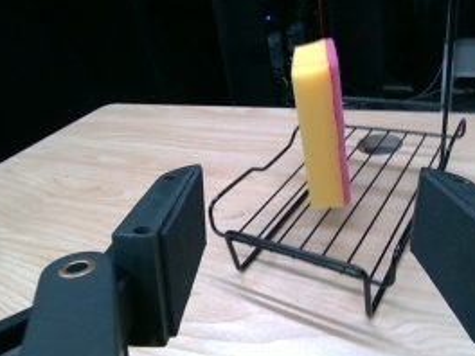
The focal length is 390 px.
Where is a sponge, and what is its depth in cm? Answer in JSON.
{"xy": [315, 74], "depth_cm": 24.5}
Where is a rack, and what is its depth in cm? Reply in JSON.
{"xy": [349, 240], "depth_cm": 31.8}
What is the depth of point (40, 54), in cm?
115.0
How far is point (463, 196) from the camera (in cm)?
8.6
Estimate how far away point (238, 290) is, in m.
0.29
